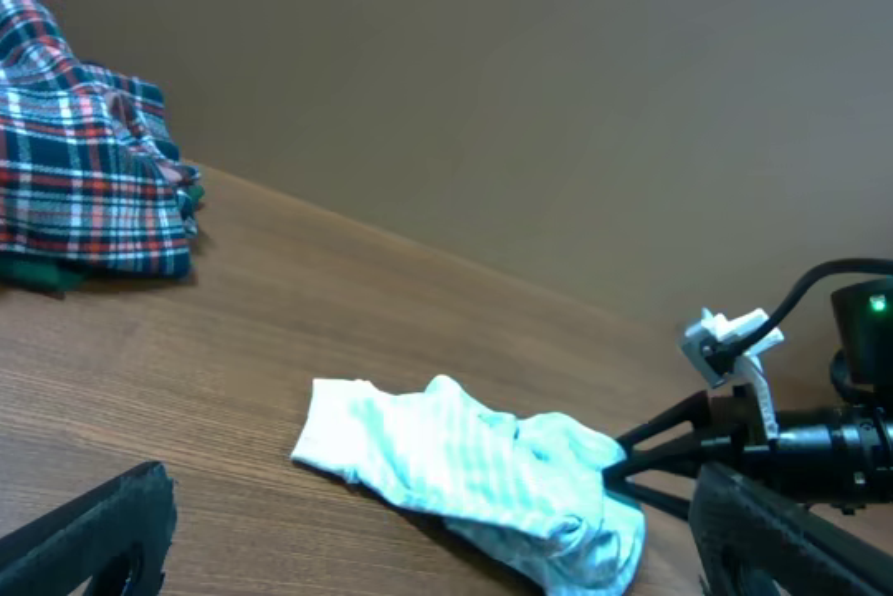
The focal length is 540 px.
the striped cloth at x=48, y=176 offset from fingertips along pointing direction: 24.0 centimetres
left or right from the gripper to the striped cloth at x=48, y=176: left
